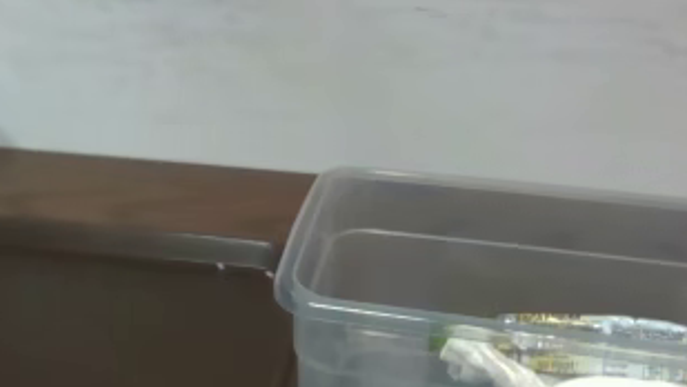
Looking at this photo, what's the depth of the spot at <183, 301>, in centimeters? 43.4 cm.
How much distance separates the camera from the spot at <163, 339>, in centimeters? 39.9 cm.
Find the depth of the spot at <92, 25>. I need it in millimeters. 595 mm.
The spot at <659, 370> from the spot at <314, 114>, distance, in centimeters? 39.1 cm.
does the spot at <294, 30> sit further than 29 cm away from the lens Yes.
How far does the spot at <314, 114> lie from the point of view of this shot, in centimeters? 59.8 cm.
